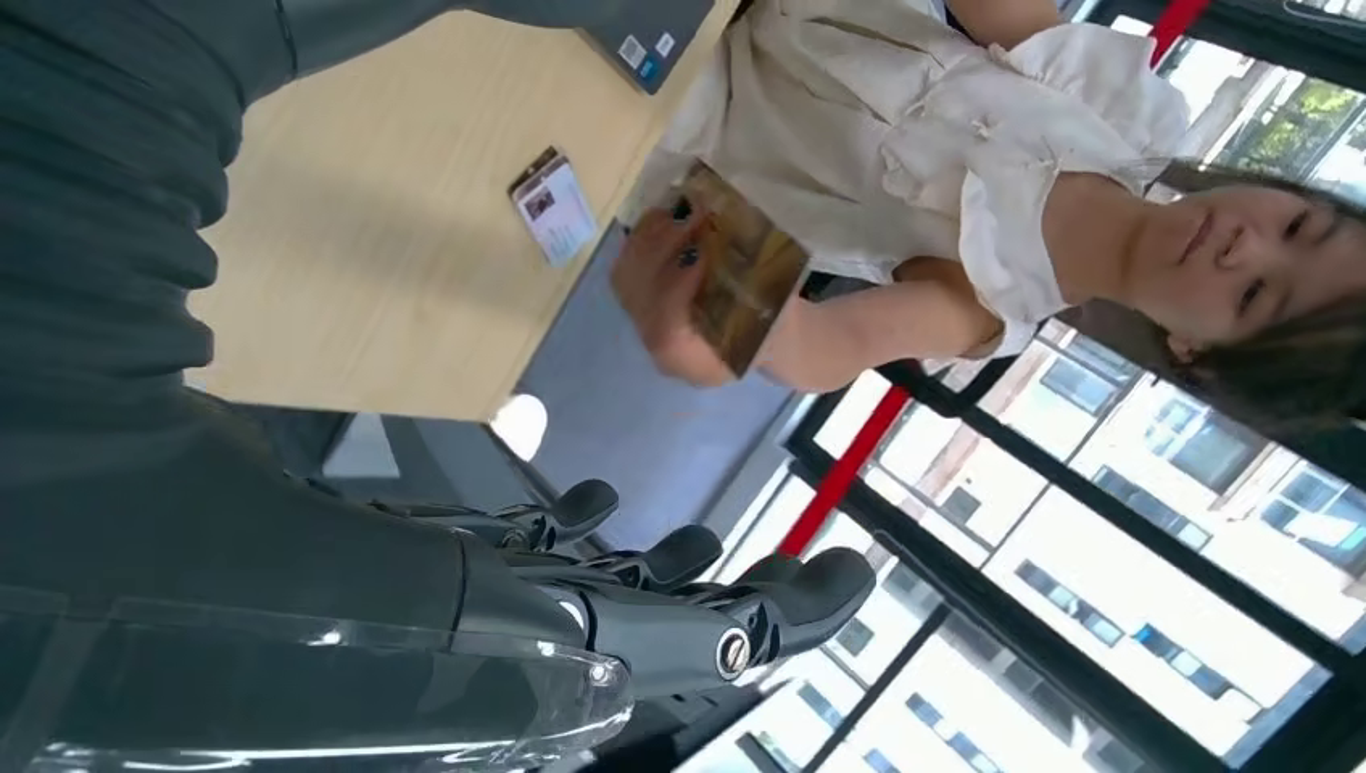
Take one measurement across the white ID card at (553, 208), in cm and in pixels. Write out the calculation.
Real size ~ 5.3 cm
Opposite edges: (526, 222), (582, 194)
Size in the image = sqrt((582 - 526)**2 + (222 - 194)**2) = 63 px
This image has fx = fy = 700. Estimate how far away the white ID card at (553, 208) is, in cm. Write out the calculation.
Distance from the camera = focal length * real size / size in the image = 700 * 5.3 / 63 = 58.9 cm
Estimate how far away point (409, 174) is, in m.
0.47
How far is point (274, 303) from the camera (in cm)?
45.4
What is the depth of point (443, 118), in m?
0.46
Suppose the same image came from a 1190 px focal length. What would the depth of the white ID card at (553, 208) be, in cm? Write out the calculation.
Distance from the camera = focal length * real size / size in the image = 1190 * 5.3 / 63 = 100.1 cm
